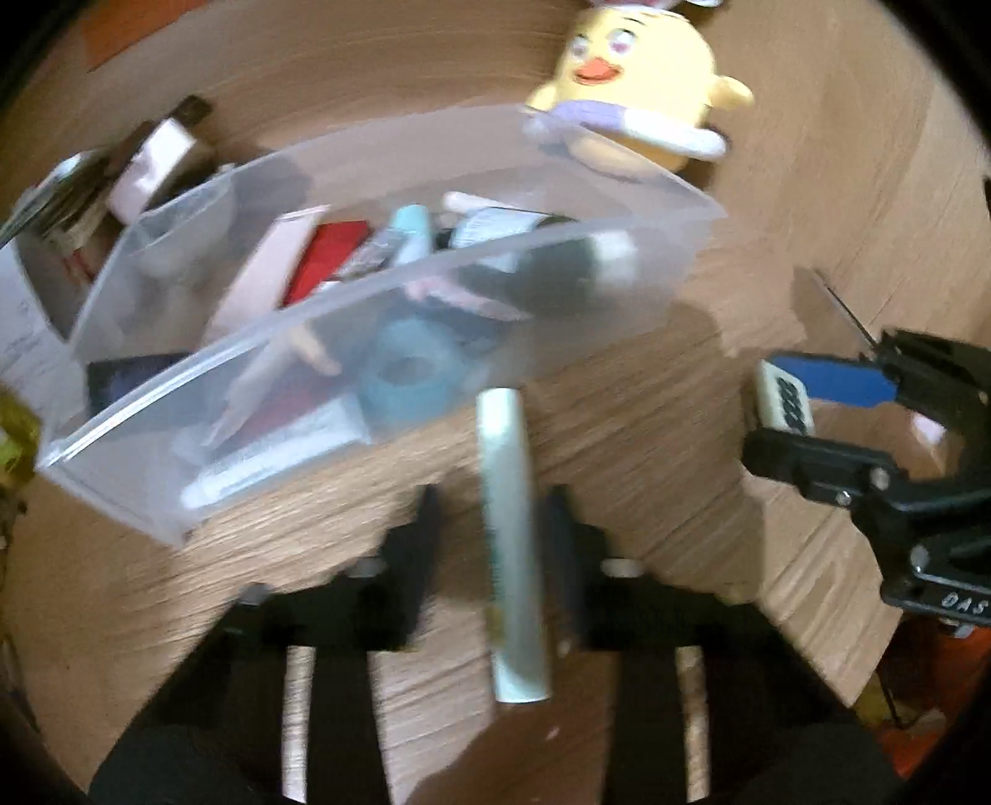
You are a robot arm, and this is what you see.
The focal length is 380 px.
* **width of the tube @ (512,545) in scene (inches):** 0.6
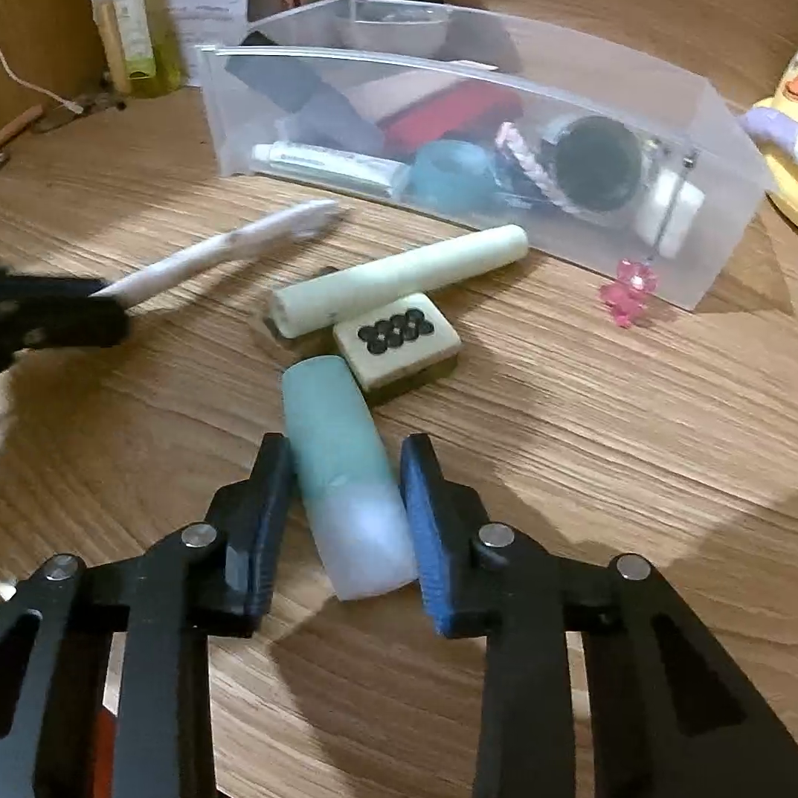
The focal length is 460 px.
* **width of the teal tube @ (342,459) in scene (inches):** 0.9
